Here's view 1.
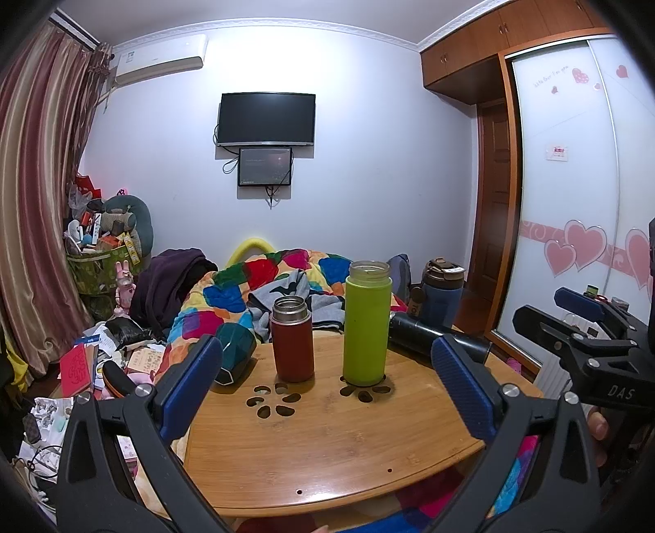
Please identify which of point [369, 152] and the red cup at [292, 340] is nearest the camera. red cup at [292, 340]
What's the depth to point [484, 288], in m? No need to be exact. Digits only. 2.3
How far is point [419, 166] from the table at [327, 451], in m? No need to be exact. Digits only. 2.4
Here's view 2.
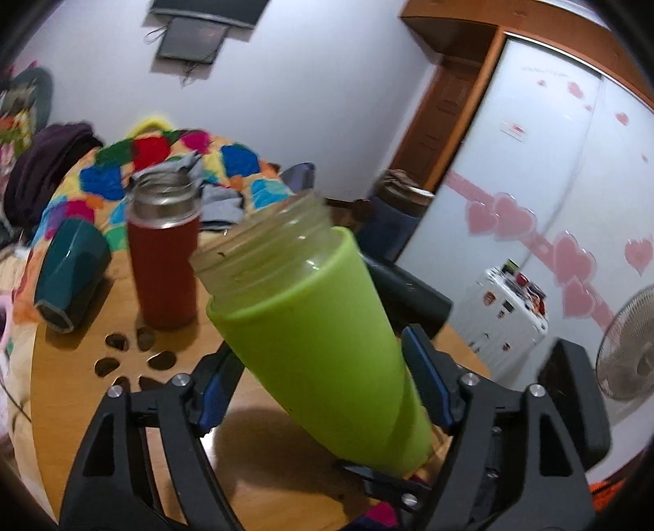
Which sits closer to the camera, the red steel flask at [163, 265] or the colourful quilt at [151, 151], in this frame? red steel flask
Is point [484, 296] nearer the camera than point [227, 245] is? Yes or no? No.
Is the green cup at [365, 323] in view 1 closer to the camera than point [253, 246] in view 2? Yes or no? No.
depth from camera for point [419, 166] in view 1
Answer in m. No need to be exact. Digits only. 2.1
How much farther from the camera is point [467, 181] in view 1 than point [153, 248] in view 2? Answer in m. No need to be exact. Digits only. 2.2
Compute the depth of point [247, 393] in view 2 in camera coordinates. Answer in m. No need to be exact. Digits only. 0.2
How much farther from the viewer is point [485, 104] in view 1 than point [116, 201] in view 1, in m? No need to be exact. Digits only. 0.4
